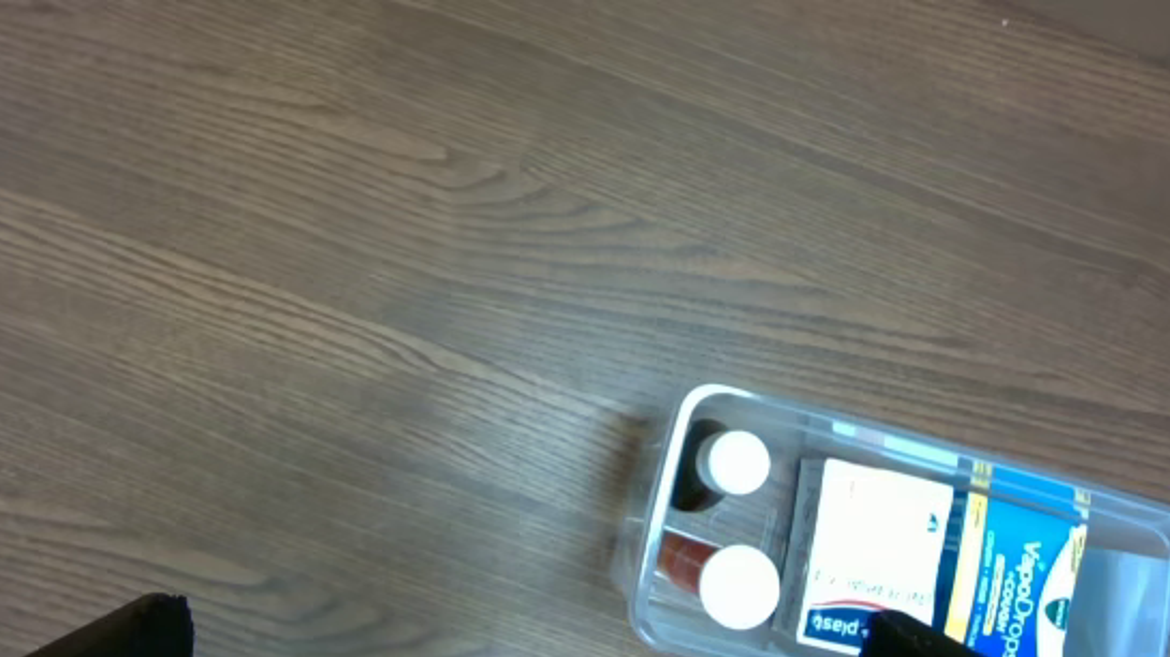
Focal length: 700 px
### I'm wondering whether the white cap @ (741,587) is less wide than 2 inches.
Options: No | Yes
Yes

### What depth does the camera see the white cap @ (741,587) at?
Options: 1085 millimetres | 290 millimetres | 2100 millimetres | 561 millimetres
290 millimetres

